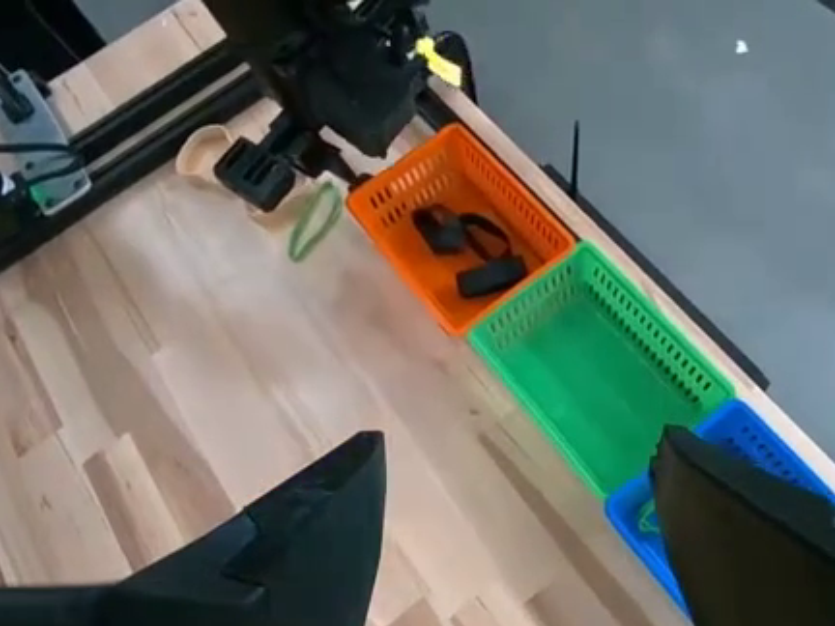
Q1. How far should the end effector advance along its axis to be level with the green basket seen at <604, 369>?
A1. Around 0.343 m.

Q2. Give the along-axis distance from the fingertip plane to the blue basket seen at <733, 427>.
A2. Around 0.274 m.

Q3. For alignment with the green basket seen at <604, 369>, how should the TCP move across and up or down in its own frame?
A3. 0.090 m right / 0.124 m down.

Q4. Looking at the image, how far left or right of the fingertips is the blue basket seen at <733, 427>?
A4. 0.163 m right.

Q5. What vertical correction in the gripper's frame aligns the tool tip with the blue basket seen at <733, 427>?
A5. 0.137 m down.

